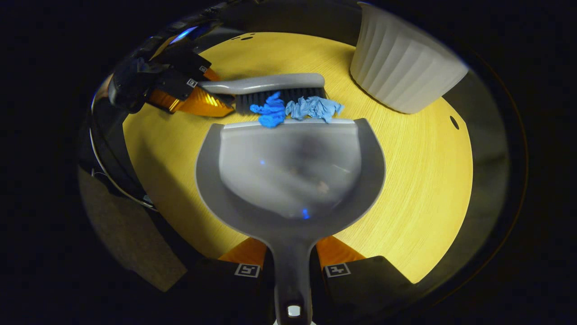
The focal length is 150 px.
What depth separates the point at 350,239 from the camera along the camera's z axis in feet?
0.49

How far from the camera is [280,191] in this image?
0.16 m

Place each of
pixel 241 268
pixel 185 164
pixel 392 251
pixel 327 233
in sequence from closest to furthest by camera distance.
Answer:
pixel 241 268 → pixel 327 233 → pixel 392 251 → pixel 185 164

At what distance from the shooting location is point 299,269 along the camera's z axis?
7.3 centimetres

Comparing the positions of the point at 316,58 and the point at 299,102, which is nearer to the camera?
the point at 299,102

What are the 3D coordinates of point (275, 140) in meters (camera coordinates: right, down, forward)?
(-0.017, -0.036, 0.172)

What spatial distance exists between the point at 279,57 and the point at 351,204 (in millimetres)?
372

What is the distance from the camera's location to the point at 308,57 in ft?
0.80

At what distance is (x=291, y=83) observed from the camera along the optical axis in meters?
0.15

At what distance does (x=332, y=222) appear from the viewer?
0.13m

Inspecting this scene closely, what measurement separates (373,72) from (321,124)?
5.65 inches

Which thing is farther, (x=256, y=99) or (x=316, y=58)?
(x=316, y=58)

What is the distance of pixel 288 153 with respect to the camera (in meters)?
0.17

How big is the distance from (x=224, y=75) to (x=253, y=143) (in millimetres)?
240

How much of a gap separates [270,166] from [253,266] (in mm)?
123

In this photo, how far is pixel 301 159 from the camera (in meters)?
0.17

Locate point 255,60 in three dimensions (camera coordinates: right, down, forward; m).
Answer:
(-0.082, -0.292, 0.254)

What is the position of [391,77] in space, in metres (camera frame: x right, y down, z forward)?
(0.151, -0.149, 0.132)

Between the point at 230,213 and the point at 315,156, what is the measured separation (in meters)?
0.12

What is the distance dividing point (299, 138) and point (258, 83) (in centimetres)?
9.6

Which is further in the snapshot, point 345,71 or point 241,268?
point 345,71

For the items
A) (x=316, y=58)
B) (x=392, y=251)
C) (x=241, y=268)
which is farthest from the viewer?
(x=316, y=58)

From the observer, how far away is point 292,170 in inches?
6.50
